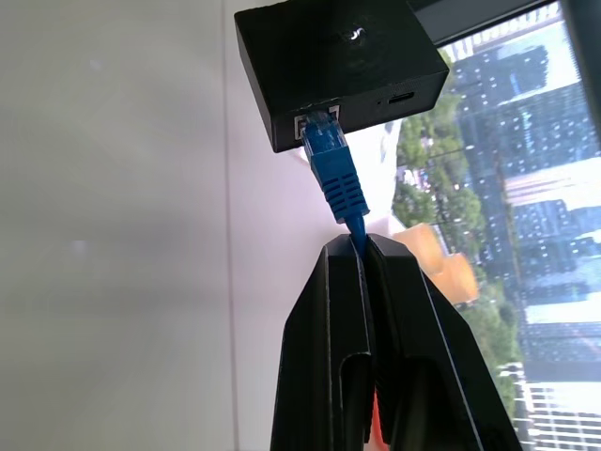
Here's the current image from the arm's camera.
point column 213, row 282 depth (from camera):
24.8 centimetres
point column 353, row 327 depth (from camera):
6.4 centimetres
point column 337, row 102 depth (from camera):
10.0 centimetres
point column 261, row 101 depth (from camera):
10.1 centimetres
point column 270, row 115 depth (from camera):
9.6 centimetres
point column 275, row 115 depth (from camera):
9.6 centimetres
